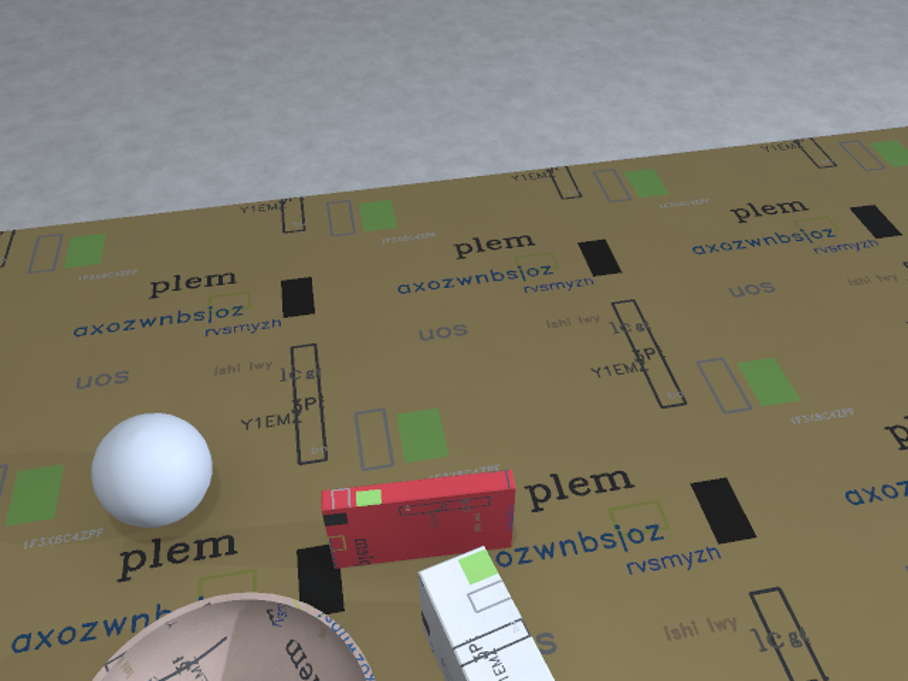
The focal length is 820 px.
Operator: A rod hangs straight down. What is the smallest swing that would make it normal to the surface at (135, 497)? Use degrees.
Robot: 63 degrees
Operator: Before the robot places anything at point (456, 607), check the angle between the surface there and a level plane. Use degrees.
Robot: 0 degrees
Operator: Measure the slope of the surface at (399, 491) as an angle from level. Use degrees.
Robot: 1 degree
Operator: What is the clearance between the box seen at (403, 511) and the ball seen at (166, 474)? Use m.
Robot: 0.07 m
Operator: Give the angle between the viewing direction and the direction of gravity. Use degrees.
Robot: 45 degrees
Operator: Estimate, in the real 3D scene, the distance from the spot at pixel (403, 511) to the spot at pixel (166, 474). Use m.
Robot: 0.11 m
